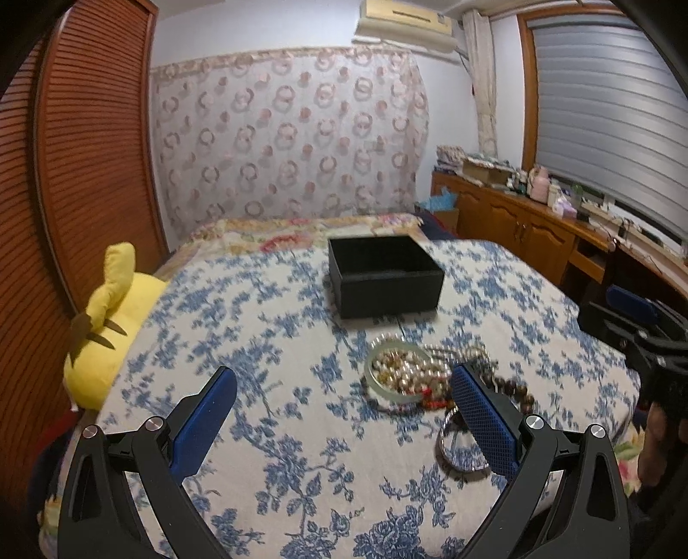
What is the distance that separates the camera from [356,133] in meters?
1.882

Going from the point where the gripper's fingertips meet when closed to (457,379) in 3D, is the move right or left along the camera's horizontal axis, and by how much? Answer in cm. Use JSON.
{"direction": "right", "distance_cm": 5.0}

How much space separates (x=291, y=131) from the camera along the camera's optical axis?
177.9 centimetres

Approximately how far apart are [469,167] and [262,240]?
1.580 m

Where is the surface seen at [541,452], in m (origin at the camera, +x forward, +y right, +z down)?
(0.046, 0.053, 0.043)

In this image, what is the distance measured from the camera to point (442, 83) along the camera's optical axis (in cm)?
169.7

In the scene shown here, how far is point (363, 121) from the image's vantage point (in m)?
1.834

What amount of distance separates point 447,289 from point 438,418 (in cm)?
22.0

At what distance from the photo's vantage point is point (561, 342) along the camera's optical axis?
0.866 ft

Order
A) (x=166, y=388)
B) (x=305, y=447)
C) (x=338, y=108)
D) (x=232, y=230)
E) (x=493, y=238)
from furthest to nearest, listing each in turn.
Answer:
(x=338, y=108) → (x=493, y=238) → (x=232, y=230) → (x=166, y=388) → (x=305, y=447)

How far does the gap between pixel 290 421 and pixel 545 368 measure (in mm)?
283

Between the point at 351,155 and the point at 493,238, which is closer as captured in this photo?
the point at 493,238

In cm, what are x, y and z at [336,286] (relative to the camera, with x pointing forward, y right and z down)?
(33.0, -0.9, -0.7)

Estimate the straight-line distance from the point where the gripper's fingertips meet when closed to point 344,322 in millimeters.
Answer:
183

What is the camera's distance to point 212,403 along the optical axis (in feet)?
0.271

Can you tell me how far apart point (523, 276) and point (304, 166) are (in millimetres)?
1948

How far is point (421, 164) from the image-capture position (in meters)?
2.135

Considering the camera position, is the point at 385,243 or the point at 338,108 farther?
the point at 338,108

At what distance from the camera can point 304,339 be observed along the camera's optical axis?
0.944 ft

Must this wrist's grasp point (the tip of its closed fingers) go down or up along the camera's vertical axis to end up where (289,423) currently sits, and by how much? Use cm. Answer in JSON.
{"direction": "down", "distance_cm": 7.5}

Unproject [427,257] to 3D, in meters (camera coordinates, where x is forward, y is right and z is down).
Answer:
(0.342, 0.113, -0.047)

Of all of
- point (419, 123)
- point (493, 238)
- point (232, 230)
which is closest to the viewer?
point (232, 230)

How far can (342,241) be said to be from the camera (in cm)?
39.0

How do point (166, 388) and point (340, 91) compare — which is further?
point (340, 91)

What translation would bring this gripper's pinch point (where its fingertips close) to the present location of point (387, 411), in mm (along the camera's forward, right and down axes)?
(80, 38, 68)

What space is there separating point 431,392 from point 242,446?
0.544 feet

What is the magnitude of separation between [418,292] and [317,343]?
0.434 ft
